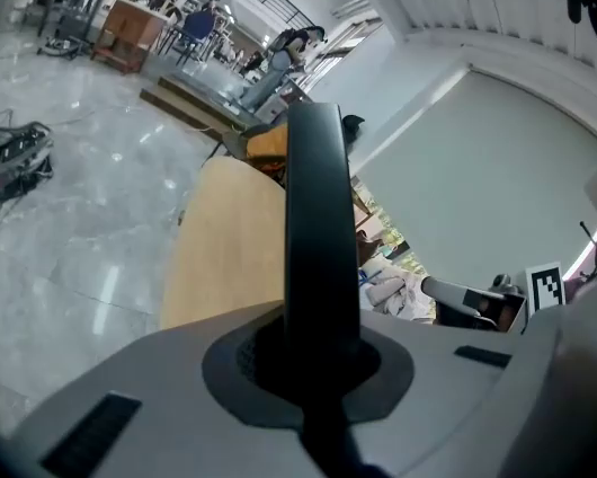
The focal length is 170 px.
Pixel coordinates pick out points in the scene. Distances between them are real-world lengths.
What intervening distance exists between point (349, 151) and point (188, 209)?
1.572 metres

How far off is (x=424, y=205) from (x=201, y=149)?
196.2 centimetres

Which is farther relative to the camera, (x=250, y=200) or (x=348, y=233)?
(x=250, y=200)

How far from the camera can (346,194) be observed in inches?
2.83

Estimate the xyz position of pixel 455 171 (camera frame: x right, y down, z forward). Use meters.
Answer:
(1.211, -0.473, 0.967)

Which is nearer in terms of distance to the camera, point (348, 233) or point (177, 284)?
point (348, 233)

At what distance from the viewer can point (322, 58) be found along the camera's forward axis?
3.846 m

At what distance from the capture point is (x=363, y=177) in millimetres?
1579

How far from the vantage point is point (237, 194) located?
59.6 cm

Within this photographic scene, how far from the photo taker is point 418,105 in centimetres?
114.9

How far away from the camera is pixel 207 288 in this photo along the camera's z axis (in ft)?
1.127

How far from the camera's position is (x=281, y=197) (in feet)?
2.747

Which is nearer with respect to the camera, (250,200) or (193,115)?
(250,200)

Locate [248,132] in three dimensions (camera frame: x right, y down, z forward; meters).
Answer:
(-0.381, -0.786, 1.099)

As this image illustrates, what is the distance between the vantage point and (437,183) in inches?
41.87

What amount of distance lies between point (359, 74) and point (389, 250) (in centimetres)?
253.3

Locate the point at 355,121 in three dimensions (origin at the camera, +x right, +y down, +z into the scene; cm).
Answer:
(56.9, -115.3, 140.2)

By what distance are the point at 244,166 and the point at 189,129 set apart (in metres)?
1.254

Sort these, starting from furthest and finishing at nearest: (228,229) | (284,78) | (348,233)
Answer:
(284,78) → (228,229) → (348,233)

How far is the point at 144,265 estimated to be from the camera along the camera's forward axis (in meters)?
0.613

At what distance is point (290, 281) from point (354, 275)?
28 millimetres

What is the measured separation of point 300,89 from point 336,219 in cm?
275.4

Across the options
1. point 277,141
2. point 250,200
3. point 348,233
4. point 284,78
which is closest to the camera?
point 348,233
